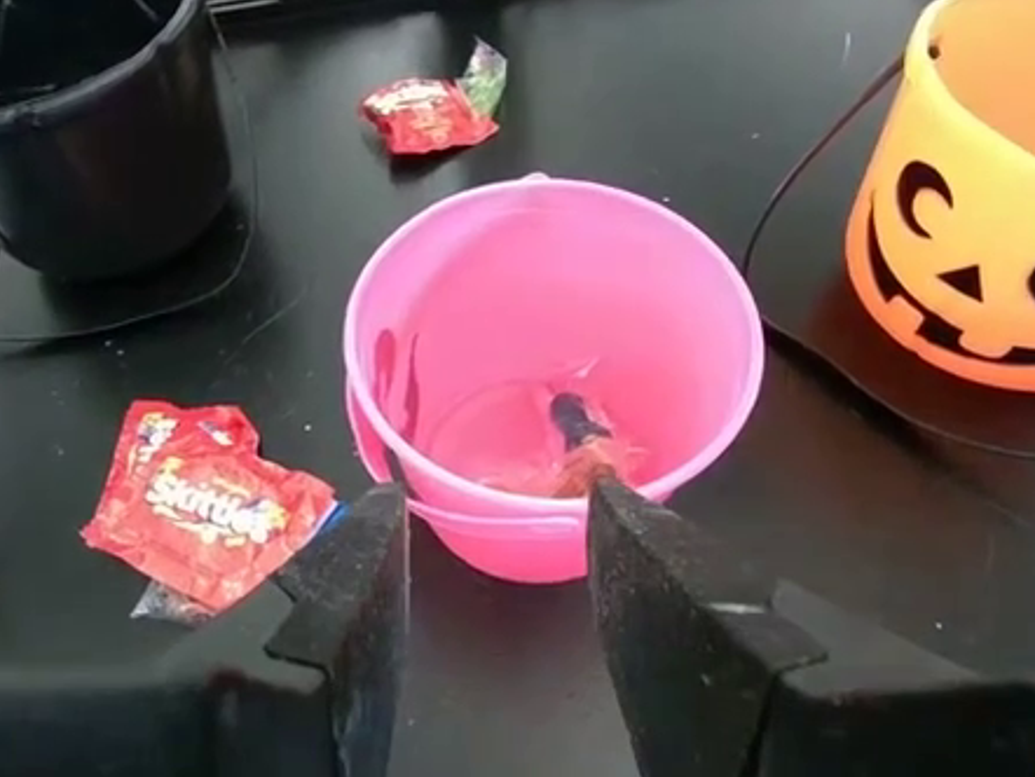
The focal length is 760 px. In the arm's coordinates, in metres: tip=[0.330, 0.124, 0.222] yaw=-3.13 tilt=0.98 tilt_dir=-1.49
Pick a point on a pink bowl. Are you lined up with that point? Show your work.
Pink bowl: pixel (551, 363)
Spot straight below the gripper: (521, 774)
Error right in the image ≈ 0.027 m
Error up in the image ≈ 0.177 m
Image right, in the arm's axes = (cos(yaw), sin(yaw)) = (cos(-3.13), sin(-3.13)) = (-1.000, -0.012)
Image up, in the arm's axes = (-sin(yaw), cos(yaw)) = (0.012, -1.000)
Move = error right × image right + error up × image up = 0.027 × (-1.000, -0.012) + 0.177 × (0.012, -1.000) = (-0.025, -0.177) m
Target = tip + move = (0.330, 0.124) + (-0.025, -0.177) = (0.305, -0.053) m
Length of the move = √((-0.025)² + (-0.177)²) = 0.179 m
Lined up (within 0.02 m)? 0.179 ≥ 0.02, so no
